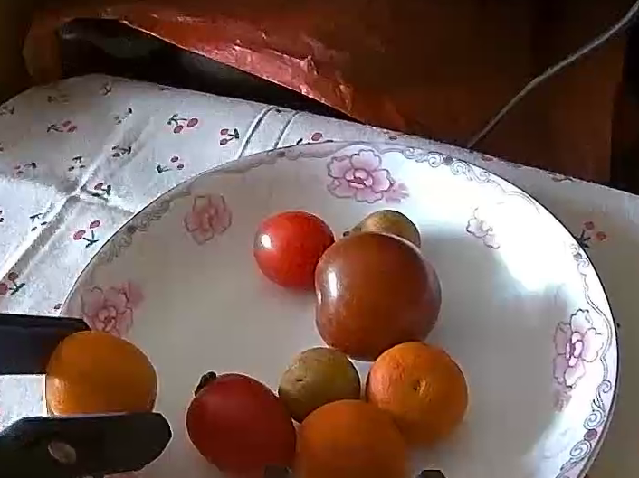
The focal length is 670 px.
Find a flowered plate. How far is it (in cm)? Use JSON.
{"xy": [177, 283], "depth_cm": 25.0}
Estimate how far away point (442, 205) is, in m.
0.259
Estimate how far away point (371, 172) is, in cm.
26.6
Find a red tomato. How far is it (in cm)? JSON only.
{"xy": [293, 242], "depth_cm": 24.1}
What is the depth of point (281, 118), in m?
0.318
